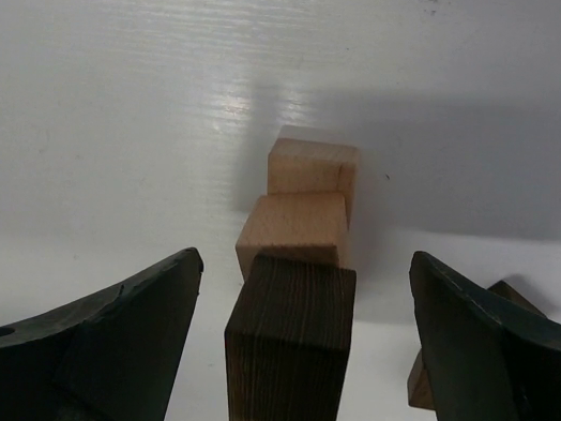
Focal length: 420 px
- Which arrow key, right or left, moves a cursor on this image from the dark brown block @ (419, 381) toward the light tan block @ (292, 226)?
= left
- If this photo were printed on thin paper and viewed from the front, which side would the dark brown block @ (419, 381) be on, right or left?
= right
- Suppose one were moved onto the camera's line of sight to the other, both keeping their distances. Which of the dark brown block @ (419, 381) or the light tan block @ (292, 226) would do the blocking?
= the light tan block
